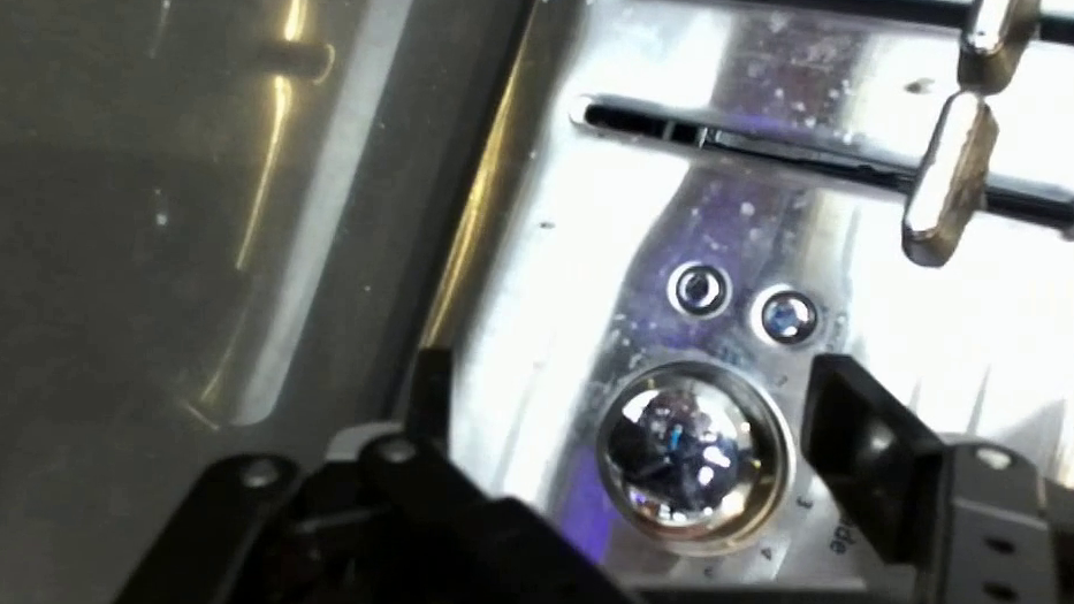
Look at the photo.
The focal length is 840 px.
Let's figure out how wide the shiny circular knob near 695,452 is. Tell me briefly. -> It measures about 3.8 cm.
